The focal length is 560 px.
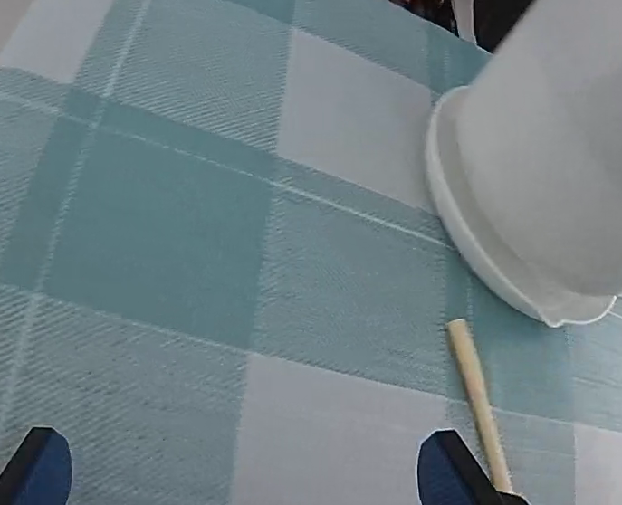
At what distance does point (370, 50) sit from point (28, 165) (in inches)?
6.36

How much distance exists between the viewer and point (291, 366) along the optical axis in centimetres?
15.9

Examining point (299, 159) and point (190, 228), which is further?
point (299, 159)

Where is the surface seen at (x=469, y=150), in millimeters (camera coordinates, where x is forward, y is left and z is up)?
(196, -58, 37)

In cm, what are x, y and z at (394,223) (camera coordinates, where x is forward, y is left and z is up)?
(20.3, -3.0, 1.1)

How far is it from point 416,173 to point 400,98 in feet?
0.133

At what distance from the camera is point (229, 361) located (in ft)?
0.493

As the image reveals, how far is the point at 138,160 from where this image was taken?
164mm

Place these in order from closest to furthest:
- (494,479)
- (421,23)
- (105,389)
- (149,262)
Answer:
(105,389) → (149,262) → (494,479) → (421,23)

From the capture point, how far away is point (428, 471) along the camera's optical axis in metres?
0.108

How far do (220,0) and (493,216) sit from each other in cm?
13.9

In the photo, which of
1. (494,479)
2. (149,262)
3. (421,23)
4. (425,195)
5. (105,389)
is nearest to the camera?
(105,389)

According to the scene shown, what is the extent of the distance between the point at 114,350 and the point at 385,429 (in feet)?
0.275

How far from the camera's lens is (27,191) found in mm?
143

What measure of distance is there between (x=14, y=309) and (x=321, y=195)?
0.107 m

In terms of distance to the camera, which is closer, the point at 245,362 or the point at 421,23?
the point at 245,362

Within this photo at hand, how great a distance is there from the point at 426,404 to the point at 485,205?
0.235 feet

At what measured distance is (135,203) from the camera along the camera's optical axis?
0.518 ft

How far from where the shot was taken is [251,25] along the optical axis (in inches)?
8.50

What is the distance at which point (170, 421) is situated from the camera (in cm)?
13.5

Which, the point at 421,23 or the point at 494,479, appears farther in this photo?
the point at 421,23

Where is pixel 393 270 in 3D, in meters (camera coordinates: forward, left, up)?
(0.192, -0.029, -0.006)

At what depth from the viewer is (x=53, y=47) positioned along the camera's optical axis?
6.62 inches
